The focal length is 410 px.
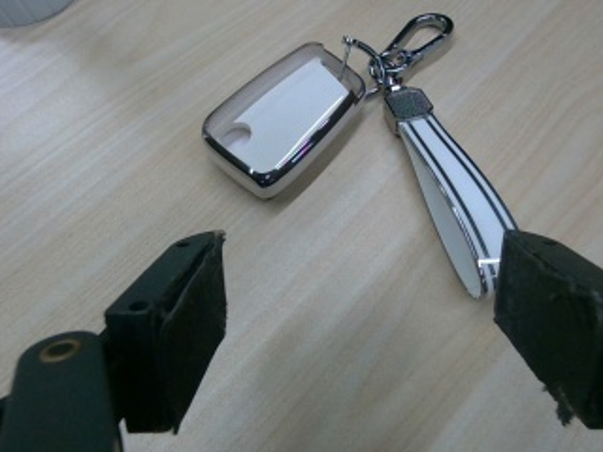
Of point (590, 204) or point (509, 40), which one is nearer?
point (590, 204)

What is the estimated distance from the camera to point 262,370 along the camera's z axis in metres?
0.128

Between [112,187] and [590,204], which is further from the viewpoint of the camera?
[112,187]

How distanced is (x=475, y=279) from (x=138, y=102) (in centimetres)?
15.6

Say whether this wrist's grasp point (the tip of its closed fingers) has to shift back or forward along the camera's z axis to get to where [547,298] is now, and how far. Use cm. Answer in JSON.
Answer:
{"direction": "back", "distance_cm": 3.8}

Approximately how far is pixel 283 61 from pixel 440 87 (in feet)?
0.222

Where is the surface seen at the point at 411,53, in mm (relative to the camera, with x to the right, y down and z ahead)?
(48, -75, 175)

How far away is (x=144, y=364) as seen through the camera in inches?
2.62

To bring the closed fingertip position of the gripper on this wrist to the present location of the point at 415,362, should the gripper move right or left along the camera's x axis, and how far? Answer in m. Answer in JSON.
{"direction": "right", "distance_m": 0.018}

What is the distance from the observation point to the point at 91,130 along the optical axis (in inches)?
7.09

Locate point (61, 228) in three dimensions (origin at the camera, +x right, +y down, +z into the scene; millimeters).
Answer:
(-90, 1, 159)

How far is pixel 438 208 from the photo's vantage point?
5.34 inches

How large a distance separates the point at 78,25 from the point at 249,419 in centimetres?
20.6

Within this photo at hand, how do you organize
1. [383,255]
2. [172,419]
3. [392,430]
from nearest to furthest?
[172,419], [392,430], [383,255]

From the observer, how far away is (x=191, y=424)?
0.124 m

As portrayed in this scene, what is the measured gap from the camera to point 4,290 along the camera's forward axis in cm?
15.0

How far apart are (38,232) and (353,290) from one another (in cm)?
12.0

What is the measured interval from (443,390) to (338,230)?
6.2cm

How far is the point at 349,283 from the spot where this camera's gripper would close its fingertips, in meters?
0.028

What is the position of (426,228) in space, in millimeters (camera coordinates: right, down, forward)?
(45, 1, 144)

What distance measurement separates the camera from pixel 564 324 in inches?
2.73

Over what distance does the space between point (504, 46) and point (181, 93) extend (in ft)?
0.483

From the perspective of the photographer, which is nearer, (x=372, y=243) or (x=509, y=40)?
(x=372, y=243)

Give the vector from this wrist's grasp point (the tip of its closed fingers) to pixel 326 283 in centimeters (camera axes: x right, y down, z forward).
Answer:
(-0.9, 1.2, 2.6)

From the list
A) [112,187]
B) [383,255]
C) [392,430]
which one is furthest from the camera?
[112,187]

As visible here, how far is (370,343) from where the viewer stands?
5.05 inches

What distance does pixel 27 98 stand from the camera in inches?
7.57
